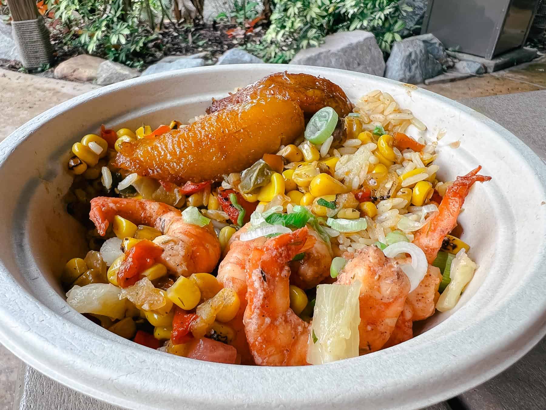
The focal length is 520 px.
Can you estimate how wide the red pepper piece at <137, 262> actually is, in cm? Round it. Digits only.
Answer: 1
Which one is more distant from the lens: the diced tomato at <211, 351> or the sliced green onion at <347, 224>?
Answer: sliced green onion
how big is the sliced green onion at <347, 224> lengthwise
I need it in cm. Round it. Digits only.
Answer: 2
